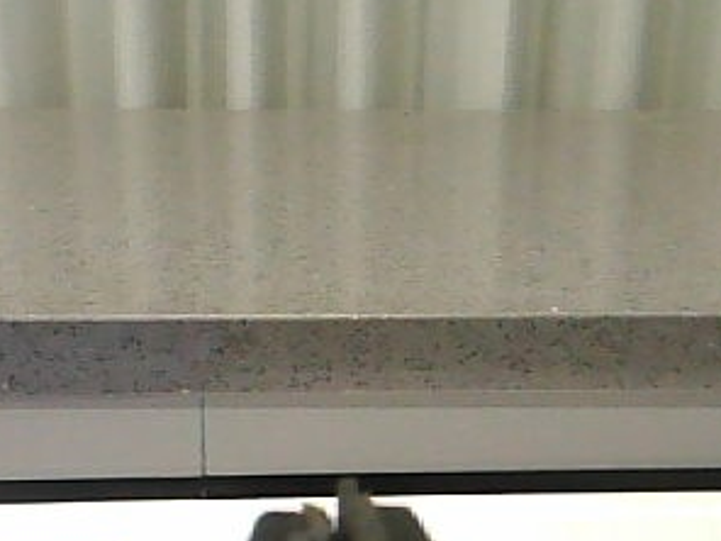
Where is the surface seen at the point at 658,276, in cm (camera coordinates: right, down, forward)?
(15.6, 0.3, 63.0)

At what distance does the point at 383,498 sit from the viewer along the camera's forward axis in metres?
0.591

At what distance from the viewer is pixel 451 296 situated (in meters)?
0.593

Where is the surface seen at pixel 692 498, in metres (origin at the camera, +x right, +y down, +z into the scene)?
(0.164, 0.113, 0.594)

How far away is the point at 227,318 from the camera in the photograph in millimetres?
559

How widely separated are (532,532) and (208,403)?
0.544ft

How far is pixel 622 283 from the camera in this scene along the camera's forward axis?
0.615m

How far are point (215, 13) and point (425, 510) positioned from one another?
0.665 m

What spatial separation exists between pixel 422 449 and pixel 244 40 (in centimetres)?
60.5

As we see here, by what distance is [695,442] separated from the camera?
1.965 ft

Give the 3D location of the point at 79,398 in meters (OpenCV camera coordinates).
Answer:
(-0.135, 0.061, 0.568)

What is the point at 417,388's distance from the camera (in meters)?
0.577

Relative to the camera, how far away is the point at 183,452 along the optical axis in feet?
1.915

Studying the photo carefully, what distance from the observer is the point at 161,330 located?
0.558 meters

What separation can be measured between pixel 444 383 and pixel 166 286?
14.9 centimetres

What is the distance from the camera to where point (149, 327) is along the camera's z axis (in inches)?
21.92

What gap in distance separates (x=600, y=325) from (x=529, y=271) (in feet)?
0.240

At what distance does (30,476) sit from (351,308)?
179 millimetres
